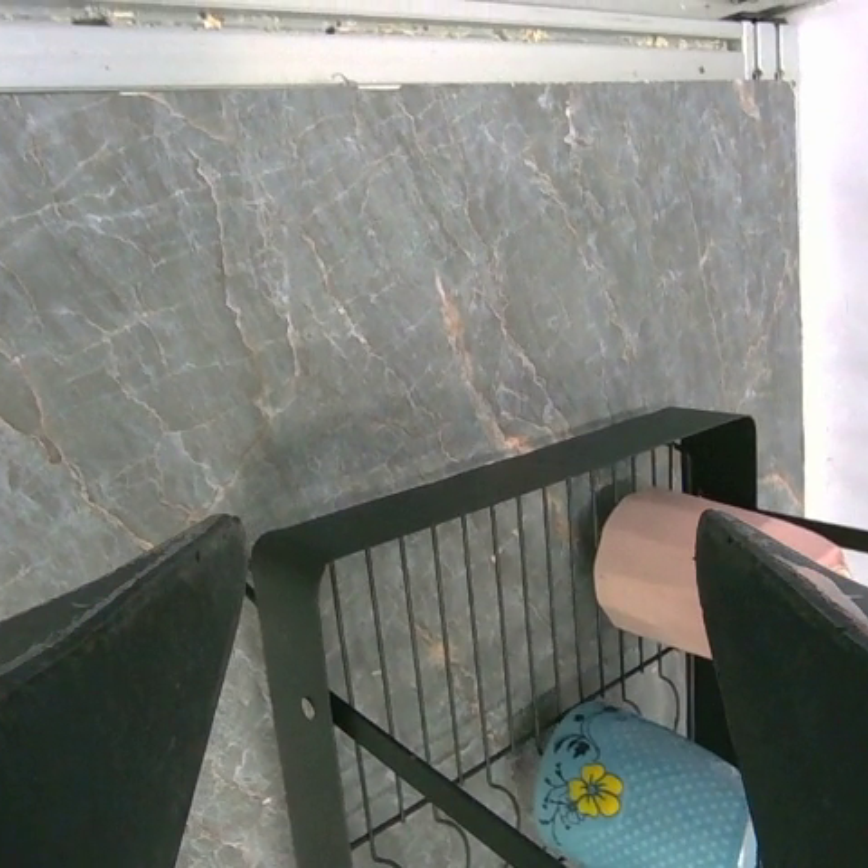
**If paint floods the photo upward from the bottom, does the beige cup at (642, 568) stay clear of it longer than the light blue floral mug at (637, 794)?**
yes

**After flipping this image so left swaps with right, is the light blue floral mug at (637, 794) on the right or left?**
left

